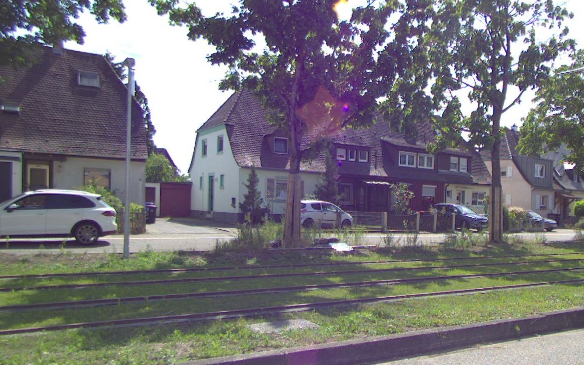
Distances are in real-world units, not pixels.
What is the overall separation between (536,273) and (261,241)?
8087 millimetres

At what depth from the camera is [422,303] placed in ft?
24.6

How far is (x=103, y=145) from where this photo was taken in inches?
1041

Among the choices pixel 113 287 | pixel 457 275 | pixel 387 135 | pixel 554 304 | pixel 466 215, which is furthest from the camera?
pixel 387 135

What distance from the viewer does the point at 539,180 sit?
147 feet

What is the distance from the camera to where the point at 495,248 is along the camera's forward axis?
698 inches

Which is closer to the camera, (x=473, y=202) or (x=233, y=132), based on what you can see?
(x=233, y=132)

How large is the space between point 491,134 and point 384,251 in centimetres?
892

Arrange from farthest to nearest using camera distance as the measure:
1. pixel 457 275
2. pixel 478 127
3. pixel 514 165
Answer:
pixel 514 165
pixel 478 127
pixel 457 275

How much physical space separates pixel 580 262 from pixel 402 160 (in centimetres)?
2334

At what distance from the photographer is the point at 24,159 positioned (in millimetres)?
24961

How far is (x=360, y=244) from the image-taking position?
1608cm

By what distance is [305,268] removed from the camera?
1140 centimetres

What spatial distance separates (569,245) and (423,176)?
54.2 ft

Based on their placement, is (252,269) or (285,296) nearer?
(285,296)

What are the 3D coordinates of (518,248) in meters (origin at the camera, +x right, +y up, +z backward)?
(8.89, -2.47, -18.28)

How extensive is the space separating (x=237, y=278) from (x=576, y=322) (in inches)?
241

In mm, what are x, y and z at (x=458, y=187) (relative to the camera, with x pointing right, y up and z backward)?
(13715, -370, -39262)

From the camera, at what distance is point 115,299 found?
24.4 ft

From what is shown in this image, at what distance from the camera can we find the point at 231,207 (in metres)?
30.0

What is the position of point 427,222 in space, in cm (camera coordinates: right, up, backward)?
(836, -233, -2925)

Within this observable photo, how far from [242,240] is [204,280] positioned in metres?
5.41

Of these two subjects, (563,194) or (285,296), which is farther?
(563,194)
